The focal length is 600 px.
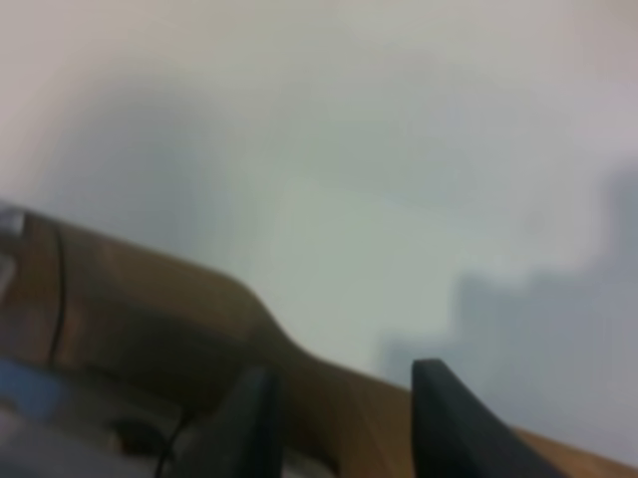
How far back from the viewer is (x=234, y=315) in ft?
1.045

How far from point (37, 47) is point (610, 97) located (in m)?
0.317

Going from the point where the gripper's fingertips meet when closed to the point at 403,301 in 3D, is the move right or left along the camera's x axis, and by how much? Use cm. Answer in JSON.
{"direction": "right", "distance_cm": 3.9}

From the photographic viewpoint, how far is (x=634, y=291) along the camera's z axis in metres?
0.286

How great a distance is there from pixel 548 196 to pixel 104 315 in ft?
0.791

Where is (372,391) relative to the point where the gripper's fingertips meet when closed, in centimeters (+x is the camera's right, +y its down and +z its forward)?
(2.3, 4.4, 18.1)

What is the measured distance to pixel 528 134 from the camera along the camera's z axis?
30.4 cm

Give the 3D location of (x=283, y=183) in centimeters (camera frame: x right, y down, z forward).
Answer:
(-1.8, -3.2, 32.0)

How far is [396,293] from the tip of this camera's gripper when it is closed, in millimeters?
186

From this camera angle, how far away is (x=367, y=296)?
0.999 feet

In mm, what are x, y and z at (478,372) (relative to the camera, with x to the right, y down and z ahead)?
(78, 63, 291)

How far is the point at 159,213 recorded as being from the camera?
12.87 inches

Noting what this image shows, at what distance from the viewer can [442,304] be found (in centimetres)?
29.8

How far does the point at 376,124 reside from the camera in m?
0.317

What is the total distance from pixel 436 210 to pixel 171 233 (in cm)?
14.0

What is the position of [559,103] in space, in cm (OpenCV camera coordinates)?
(12.2, -7.0, 30.4)

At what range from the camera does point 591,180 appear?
11.65 inches

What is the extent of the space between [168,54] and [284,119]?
0.256 feet

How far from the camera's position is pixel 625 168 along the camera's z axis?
0.965 ft

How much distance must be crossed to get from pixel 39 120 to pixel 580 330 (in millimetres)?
310

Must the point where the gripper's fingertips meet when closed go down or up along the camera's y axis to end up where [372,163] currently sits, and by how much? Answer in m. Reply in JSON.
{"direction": "up", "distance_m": 0.072}

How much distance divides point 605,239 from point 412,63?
13.2cm
